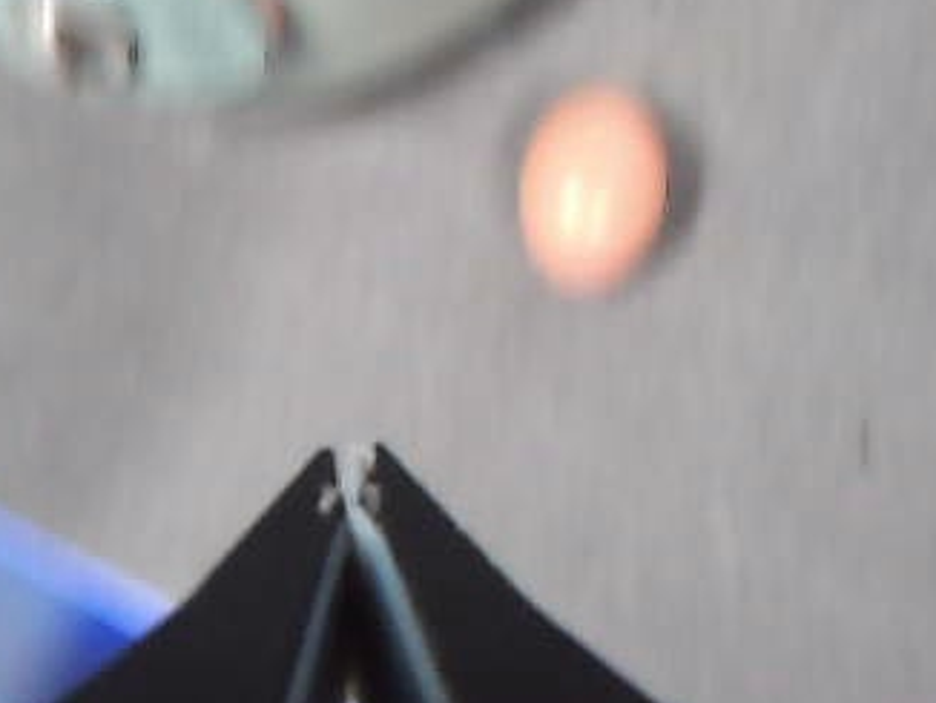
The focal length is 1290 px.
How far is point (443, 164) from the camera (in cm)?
42.9
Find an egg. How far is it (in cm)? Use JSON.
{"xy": [595, 164], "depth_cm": 37.3}
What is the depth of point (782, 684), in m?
0.339
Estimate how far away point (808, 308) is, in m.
0.378
